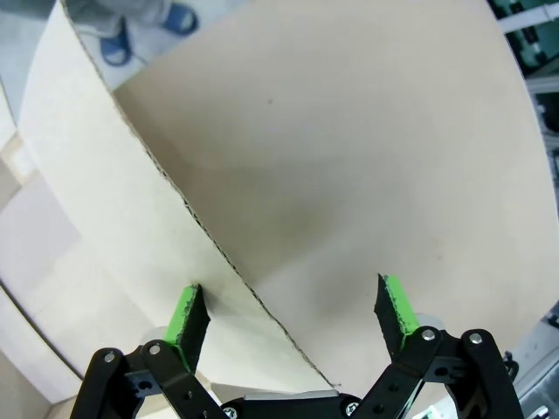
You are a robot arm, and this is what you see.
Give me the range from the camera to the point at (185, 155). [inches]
I'd say 11.1 inches.
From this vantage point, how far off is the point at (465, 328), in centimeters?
About 36.7 centimeters from the camera.
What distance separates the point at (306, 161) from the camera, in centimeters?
Roughly 29.3 centimeters from the viewpoint.
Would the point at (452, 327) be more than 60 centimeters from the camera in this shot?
no
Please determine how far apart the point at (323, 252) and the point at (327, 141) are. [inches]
Straight line: 4.3 inches.
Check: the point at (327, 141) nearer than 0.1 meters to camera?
no
